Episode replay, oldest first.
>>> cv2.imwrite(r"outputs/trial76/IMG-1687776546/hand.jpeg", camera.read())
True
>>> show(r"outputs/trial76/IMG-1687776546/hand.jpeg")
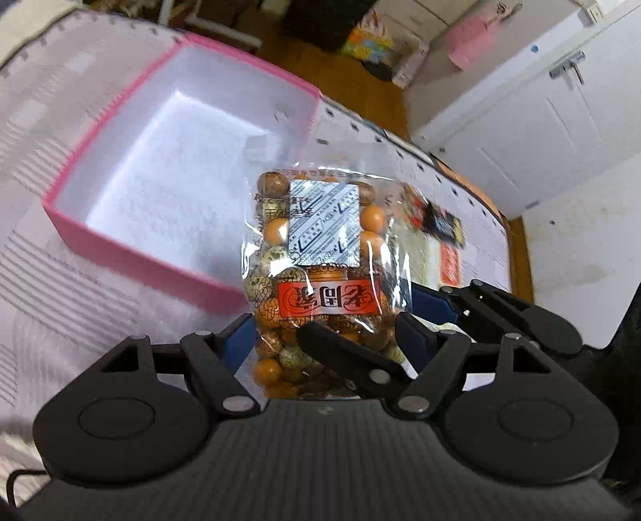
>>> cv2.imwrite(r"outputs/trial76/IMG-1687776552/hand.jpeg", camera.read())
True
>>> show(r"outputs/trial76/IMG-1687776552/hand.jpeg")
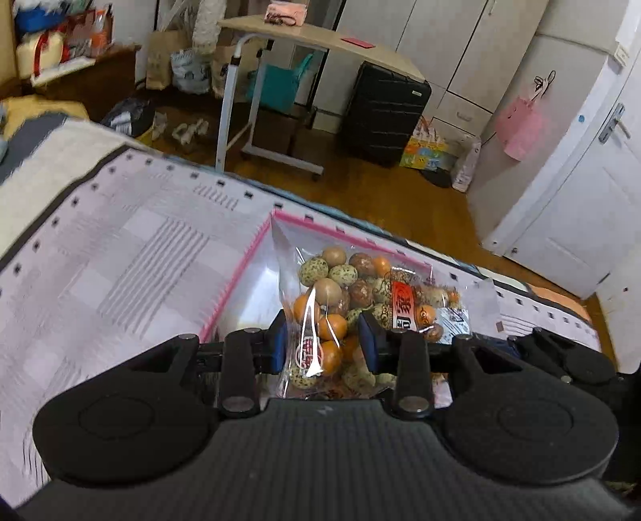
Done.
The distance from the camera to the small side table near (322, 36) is 712 millimetres.
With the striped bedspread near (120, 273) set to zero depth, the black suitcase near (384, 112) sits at 1013 millimetres.
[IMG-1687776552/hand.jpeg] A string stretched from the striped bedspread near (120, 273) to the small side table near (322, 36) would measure 797 millimetres.
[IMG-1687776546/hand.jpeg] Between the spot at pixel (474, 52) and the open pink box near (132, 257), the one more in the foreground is the open pink box near (132, 257).
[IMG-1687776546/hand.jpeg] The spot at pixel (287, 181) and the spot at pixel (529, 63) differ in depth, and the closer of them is the spot at pixel (287, 181).
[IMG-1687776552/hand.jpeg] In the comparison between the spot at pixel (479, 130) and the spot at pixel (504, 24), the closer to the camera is the spot at pixel (504, 24).
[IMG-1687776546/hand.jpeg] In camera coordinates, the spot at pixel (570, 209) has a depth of 1349 millimetres.
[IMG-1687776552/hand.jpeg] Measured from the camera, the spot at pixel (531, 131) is 1055 millimetres away.
